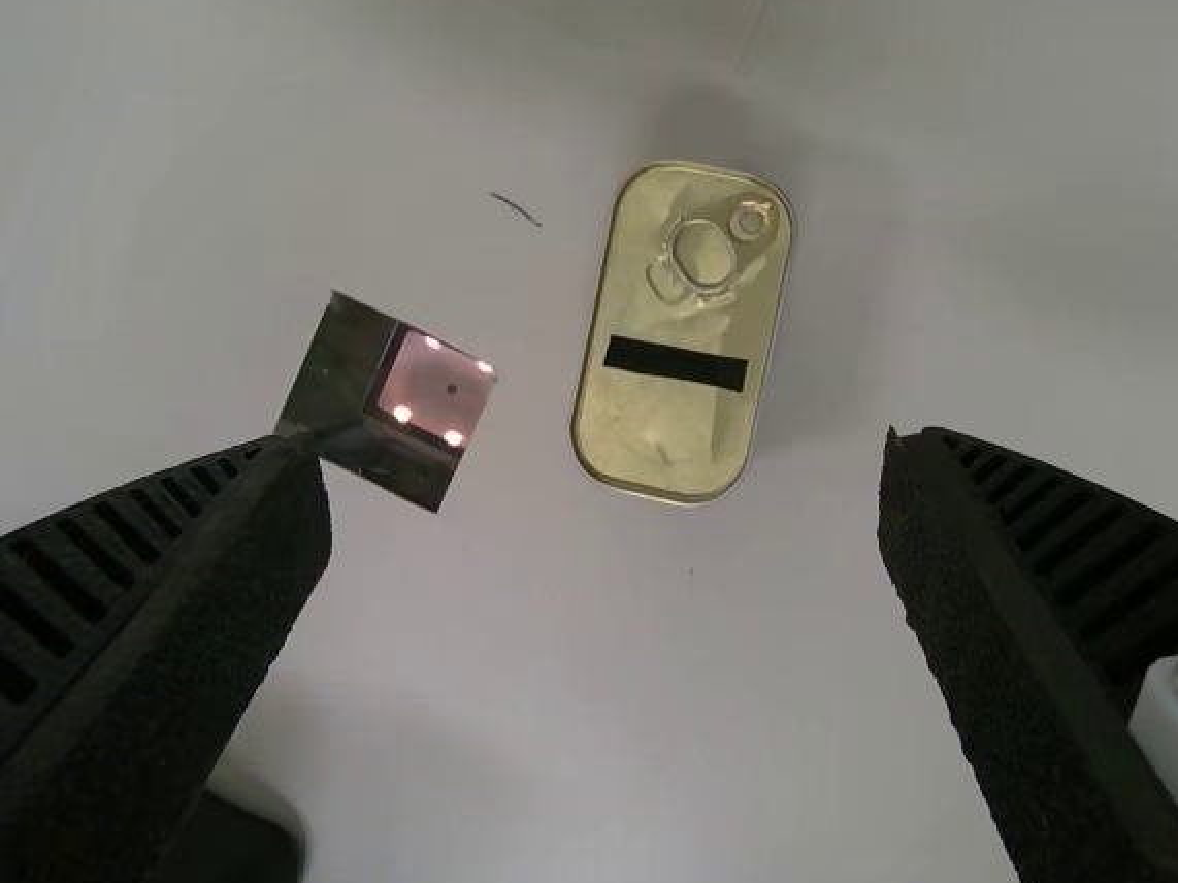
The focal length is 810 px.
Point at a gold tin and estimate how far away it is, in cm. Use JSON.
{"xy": [694, 267], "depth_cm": 24.3}
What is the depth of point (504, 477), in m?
0.300
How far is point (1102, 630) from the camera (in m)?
0.076
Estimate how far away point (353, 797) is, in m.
0.312
